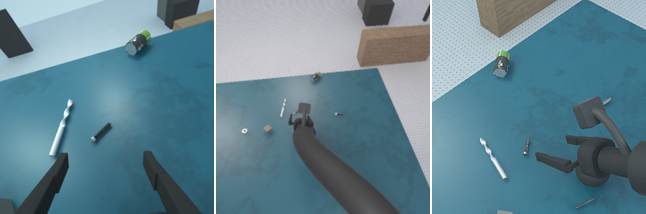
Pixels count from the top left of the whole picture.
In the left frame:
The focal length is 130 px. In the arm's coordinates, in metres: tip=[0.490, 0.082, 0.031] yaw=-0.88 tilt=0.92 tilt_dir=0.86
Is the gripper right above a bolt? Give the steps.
Bolt: pixel (100, 132)
Where the gripper would land if lowered vertically: (116, 173)
Gap right in the picture ≈ -0.020 m
Gap up in the picture ≈ 0.058 m
Picture right, in the arm's axes = (cos(yaw), sin(yaw)) = (cos(-0.88), sin(-0.88)) = (0.637, -0.771)
Picture up, in the arm's axes = (-sin(yaw), cos(yaw)) = (0.771, 0.637)
Move = gap right × picture right + gap up × picture up = -0.020 × (0.637, -0.771) + 0.058 × (0.771, 0.637) = (0.032, 0.052) m
Target = tip + move = (0.490, 0.082) + (0.032, 0.052) = (0.522, 0.134) m
Length of the move = √(0.032² + 0.052²) = 0.061 m
Lined up (within 0.02 m)? 0.061 ≥ 0.02, so no
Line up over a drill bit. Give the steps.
Drill bit: pixel (60, 131)
Where the gripper would land if lowered vertically: (116, 173)
Gap right in the picture ≈ -0.087 m
Gap up in the picture ≈ 0.068 m
Picture right, in the arm's axes = (cos(yaw), sin(yaw)) = (cos(-0.88), sin(-0.88)) = (0.637, -0.771)
Picture up, in the arm's axes = (-sin(yaw), cos(yaw)) = (0.771, 0.637)
Move = gap right × picture right + gap up × picture up = -0.087 × (0.637, -0.771) + 0.068 × (0.771, 0.637) = (-0.003, 0.110) m
Target = tip + move = (0.490, 0.082) + (-0.003, 0.110) = (0.487, 0.192) m
Length of the move = √((-0.003)² + 0.110²) = 0.110 m
Lined up already (within 0.02 m)? 0.110 ≥ 0.02, so no
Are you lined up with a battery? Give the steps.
Battery: pixel (138, 42)
Where the gripper would land if lowered vertically: (116, 173)
Gap right in the picture ≈ 0.072 m
Gap up in the picture ≈ 0.261 m
Picture right, in the arm's axes = (cos(yaw), sin(yaw)) = (cos(-0.88), sin(-0.88)) = (0.637, -0.771)
Picture up, in the arm's axes = (-sin(yaw), cos(yaw)) = (0.771, 0.637)
Move = gap right × picture right + gap up × picture up = 0.072 × (0.637, -0.771) + 0.261 × (0.771, 0.637) = (0.247, 0.111) m
Target = tip + move = (0.490, 0.082) + (0.247, 0.111) = (0.737, 0.193) m
Length of the move = √(0.247² + 0.111²) = 0.271 m
Lined up (within 0.02 m)? 0.271 ≥ 0.02, so no
